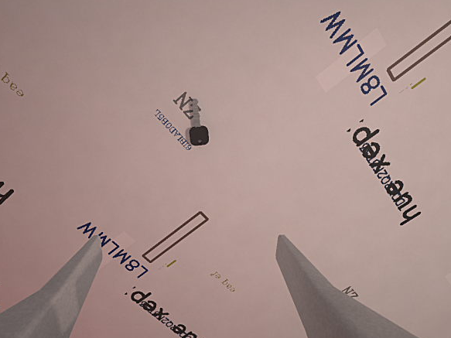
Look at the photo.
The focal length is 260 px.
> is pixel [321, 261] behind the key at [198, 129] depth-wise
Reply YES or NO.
YES
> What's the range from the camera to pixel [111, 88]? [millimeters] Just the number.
235
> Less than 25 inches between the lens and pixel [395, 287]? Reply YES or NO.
YES
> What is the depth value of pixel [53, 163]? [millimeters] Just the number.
253
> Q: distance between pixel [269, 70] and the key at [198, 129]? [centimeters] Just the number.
8.7
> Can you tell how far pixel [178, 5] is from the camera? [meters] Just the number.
0.219
